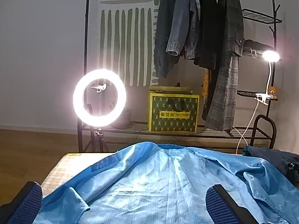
Input: Figure out whether the large light-blue jacket seen at [153, 221] or the clip lamp seen at [270, 56] is nearer the camera.
Output: The large light-blue jacket.
Input: I'm about to grab the yellow box seen at [174, 113]. How wide is it, in centimetres?
Output: Approximately 33.2 cm.
Input: How far does the camera sit from the checked cloth seen at [57, 172], in centimetres?
Output: Approximately 74.8 cm.
Input: What is the distance between the camera and the yellow box seen at [174, 113], in centimetres?
Output: Approximately 129.1 cm.
